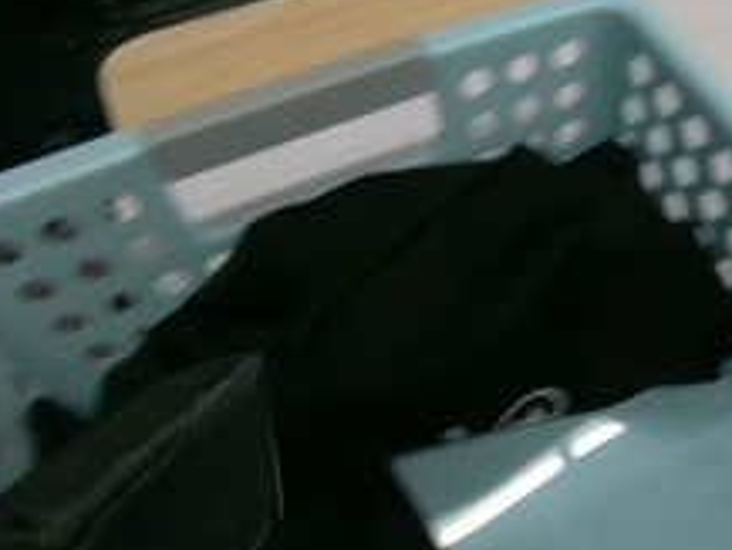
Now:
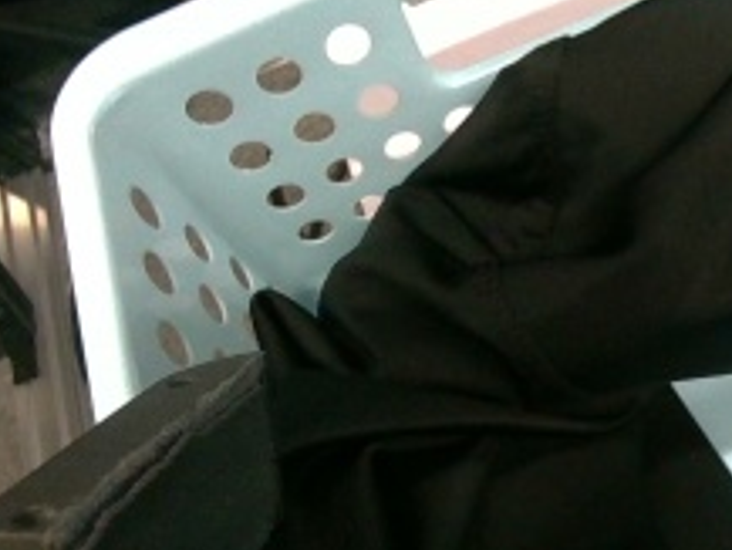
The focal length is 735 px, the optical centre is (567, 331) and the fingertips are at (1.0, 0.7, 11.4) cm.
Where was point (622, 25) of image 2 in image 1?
[337, 197]
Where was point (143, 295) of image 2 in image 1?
out of view
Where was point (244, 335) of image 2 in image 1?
[18, 432]
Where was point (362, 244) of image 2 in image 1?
[131, 358]
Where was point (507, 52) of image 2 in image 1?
[251, 215]
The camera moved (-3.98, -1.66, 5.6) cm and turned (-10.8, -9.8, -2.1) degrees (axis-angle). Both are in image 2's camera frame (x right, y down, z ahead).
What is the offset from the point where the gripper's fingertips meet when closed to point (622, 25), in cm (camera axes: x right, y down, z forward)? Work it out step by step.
Match in image 1: (337, 197)
Lens distortion: small
Without the rotation = (337, 197) rotated by (10.8, 9.8, 2.1) degrees = (469, 48)
Shift in x = 469 - 622 = -153 px
Pixels from centre = 469 - 567 = -98 px
Depth = (focal length × move right - pixels from centre × move ahead) / shift = (735 × (-3.98) - (-98) × 5.6) / (-153) = (-2925.3 - (-548.8)) / (-153) = -2376.5 / (-153) = 15.5 cm
Right of the camera = (x - centre x) × depth / focal length = (622 - 567) × 15.5 / 735 = 1.2 cm
Down from the camera = (y - centre y) × depth / focal length = (25 - 331) × 15.5 / 735 = -6.5 cm
Offset = (right, down, depth) - fingertips = (1.2, -6.5, 15.5) - (1.0, 0.7, 11.4) = (0.2, -7.2, 4.1) cm
Between the fingers? no
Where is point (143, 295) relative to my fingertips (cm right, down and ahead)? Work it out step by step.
Match in image 1: out of view, so can't triangulate
Estimated depth ≈ 12.4 cm
Right of the camera = (x - centre x) × depth / focal length = (143 - 567) × 12.4 / 735 = -7.2 cm
Down from the camera = (y - centre y) × depth / focal length = (295 - 331) × 12.4 / 735 = -0.6 cm
Offset = (right, down, depth) - fingertips = (-7.2, -0.6, 12.4) - (1.0, 0.7, 11.4) = (-8.2, -1.3, 1.0) cm
Between the fingers? no
